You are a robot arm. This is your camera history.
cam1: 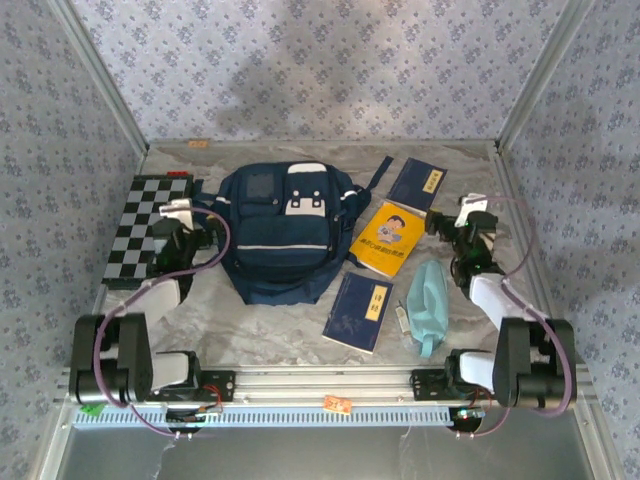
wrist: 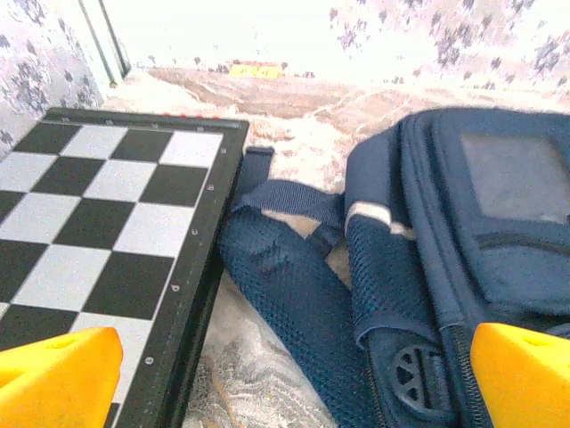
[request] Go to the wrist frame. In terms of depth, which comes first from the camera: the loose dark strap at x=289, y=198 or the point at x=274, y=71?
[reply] The loose dark strap at x=289, y=198.
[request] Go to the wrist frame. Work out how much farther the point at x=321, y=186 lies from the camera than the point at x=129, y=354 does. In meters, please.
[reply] 0.133 meters.
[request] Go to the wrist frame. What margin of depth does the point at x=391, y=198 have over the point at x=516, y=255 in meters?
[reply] 0.041 meters.
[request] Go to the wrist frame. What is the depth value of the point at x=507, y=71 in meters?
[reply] 0.423 meters.
